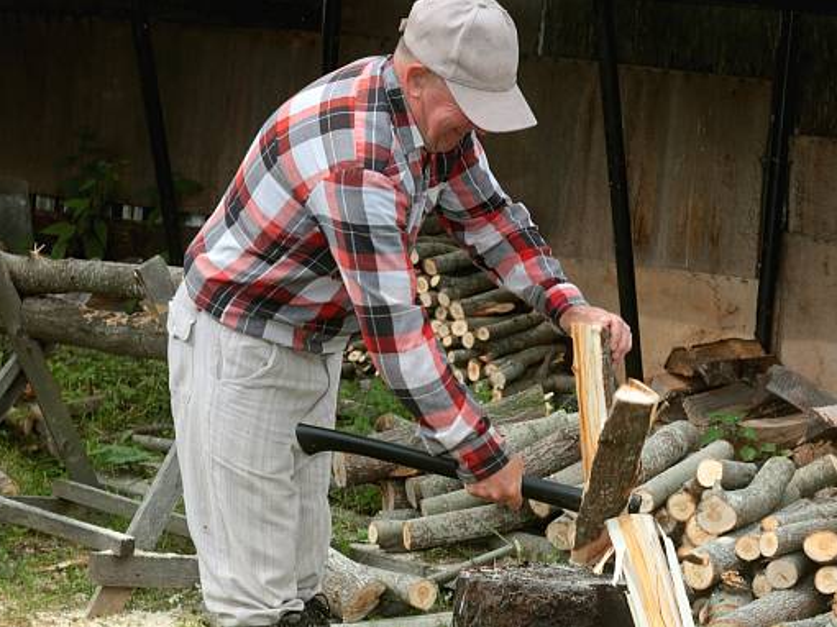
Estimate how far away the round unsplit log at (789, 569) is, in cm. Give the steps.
Opposite edges: (765, 581), (809, 561)
Real size ≈ 17.7 cm
Size in pixels = √((809 − 765)² + (581 − 561)²) = 48 px
Focal length ≈ 1640 px
Distance from the camera = focal length × real size / size in pixels = 1640 × 17.7 / 48 = 604.8 cm
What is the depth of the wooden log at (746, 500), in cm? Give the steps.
Opposite edges: (697, 524), (796, 467)
Real size ≈ 44.7 cm
Size in pixels = √((796 − 697)² + (524 − 467)²) = 114 px
Distance from the camera = focal length × real size / size in pixels = 1640 × 44.7 / 114 = 643.1 cm
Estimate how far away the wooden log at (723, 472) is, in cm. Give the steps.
Opposite edges: (696, 474), (755, 475)
Real size ≈ 24.6 cm
Size in pixels = √((755 − 696)² + (475 − 474)²) = 59 px
Distance from the camera = focal length × real size / size in pixels = 1640 × 24.6 / 59 = 683.8 cm
